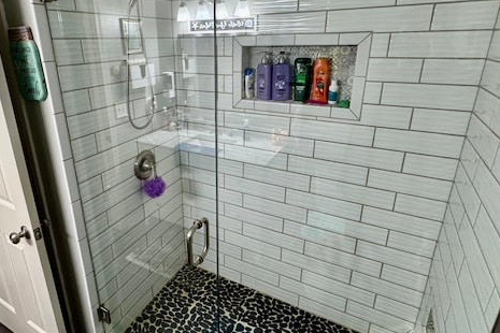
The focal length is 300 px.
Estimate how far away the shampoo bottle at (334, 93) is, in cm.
151.6
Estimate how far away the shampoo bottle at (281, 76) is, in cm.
161.6
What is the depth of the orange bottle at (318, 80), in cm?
153.8
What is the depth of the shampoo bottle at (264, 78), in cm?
164.5
